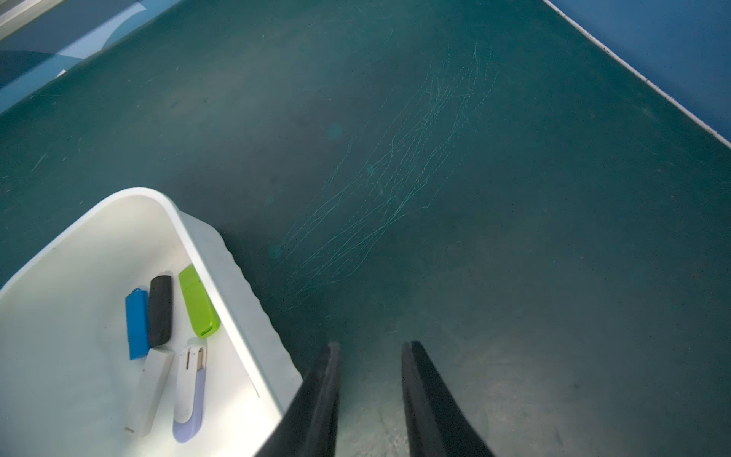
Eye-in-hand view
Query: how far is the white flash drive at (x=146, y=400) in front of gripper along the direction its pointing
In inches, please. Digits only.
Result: 2.4
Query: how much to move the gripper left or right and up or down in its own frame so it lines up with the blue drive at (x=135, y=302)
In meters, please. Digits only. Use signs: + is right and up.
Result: -0.208, -0.077
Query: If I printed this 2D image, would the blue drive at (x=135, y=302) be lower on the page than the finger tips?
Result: No.
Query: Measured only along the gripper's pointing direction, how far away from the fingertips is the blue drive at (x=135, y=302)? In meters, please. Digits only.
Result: 0.111
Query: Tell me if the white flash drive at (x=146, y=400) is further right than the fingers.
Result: No.
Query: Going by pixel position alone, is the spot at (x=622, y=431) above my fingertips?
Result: No.
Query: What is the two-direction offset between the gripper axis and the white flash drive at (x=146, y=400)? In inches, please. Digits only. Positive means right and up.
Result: -7.0, -5.0
